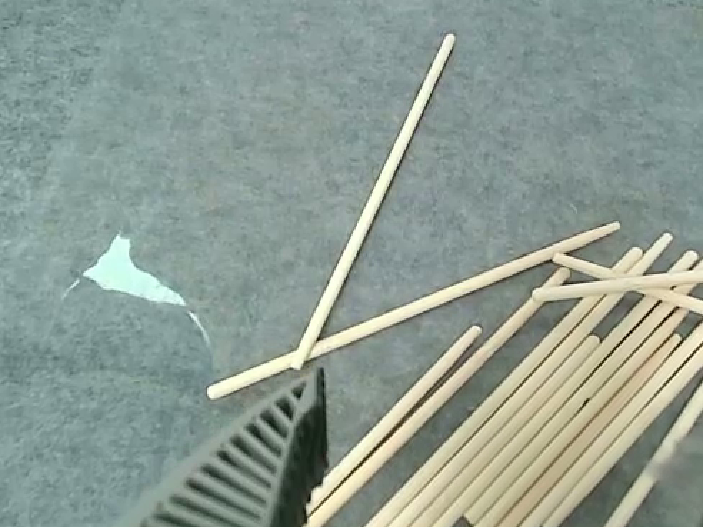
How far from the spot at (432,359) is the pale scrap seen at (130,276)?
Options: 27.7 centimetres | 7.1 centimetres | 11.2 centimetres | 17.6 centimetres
11.2 centimetres
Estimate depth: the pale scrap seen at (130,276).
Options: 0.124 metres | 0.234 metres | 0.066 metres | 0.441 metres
0.234 metres
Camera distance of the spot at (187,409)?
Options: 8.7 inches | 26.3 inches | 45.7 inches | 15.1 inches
8.7 inches
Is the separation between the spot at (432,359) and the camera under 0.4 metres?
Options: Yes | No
Yes
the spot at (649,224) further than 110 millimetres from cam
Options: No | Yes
Yes
